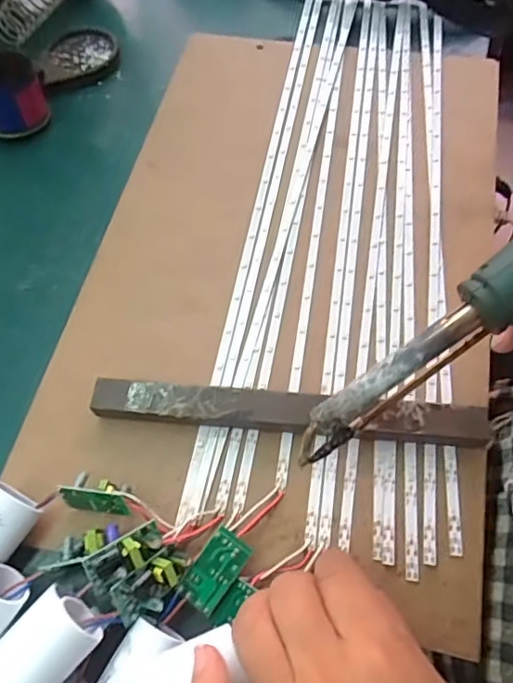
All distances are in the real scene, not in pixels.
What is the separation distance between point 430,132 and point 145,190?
0.700ft

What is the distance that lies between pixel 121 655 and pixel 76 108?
0.40 metres

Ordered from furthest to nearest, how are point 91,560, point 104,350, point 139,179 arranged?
point 139,179 > point 104,350 > point 91,560

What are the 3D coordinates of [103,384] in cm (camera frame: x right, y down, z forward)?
(-8.9, 2.5, 31.0)

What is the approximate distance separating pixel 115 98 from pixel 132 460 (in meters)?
0.31

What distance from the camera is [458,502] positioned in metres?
0.29

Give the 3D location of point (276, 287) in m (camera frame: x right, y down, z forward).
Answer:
(0.013, -0.035, 0.355)

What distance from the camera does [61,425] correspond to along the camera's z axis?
1.023 ft

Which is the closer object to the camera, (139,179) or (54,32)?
(139,179)

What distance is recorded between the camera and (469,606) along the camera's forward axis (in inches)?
10.51

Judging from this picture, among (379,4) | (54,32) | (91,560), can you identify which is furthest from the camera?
(54,32)

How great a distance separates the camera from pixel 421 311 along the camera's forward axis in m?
0.34

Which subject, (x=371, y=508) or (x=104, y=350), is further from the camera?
(x=104, y=350)

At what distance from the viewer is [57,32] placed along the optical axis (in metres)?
0.51

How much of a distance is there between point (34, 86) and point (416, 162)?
303 mm

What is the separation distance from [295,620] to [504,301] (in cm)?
15.6

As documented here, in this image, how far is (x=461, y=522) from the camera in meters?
0.28

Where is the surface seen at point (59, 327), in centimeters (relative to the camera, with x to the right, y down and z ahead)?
(-13.1, -0.9, 35.3)

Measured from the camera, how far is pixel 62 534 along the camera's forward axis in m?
0.28

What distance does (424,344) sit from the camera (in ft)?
0.78

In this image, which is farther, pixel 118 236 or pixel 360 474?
pixel 118 236

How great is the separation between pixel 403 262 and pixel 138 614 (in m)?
0.26

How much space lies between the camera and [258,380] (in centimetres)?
33.0
